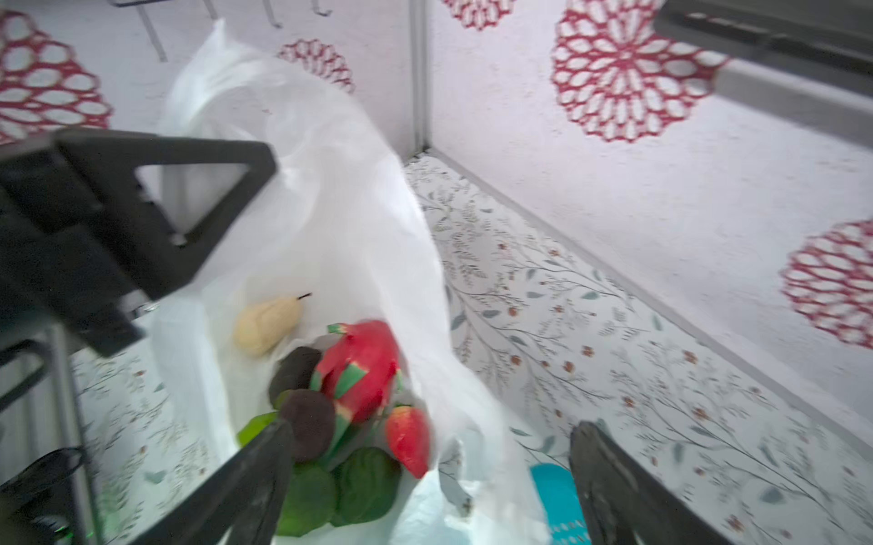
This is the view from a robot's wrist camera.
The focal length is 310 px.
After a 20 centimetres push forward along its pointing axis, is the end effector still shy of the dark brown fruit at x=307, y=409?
no

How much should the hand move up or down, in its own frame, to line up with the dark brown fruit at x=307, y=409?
It's 15.3 centimetres down.

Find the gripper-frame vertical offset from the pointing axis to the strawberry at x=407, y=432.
The gripper should go 19.3 centimetres down.

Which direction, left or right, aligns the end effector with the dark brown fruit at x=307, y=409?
The dark brown fruit at x=307, y=409? left.

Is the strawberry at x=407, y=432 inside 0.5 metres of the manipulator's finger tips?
yes

